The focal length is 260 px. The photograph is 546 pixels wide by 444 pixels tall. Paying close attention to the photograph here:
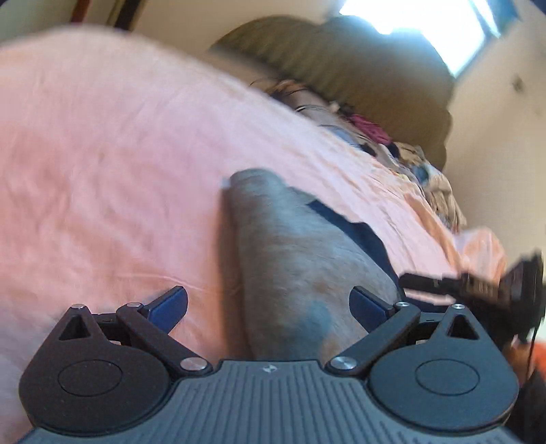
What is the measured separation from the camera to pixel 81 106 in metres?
0.180

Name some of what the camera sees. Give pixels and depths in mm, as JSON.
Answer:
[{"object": "olive cushion", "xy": [358, 68], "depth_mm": 1115}]

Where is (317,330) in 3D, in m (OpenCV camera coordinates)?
(0.026, 0.054, 0.126)

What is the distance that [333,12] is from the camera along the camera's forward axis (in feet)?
2.927

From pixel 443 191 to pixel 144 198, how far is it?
1.431 metres

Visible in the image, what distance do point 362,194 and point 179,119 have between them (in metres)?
0.332

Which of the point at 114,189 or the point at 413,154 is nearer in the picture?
the point at 114,189

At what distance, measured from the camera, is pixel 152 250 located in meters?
0.146

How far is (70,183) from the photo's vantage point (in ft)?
0.438

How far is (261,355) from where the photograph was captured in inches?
4.62

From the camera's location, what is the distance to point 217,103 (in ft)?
1.142

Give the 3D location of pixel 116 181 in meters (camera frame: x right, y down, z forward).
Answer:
(-0.111, -0.034, 0.160)

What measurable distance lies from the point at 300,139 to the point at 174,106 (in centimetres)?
23.6

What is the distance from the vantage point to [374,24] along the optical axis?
922 millimetres

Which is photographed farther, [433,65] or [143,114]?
[433,65]

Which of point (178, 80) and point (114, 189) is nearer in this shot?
point (114, 189)

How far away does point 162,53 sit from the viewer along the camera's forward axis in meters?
0.384

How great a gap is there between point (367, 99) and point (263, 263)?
1479mm
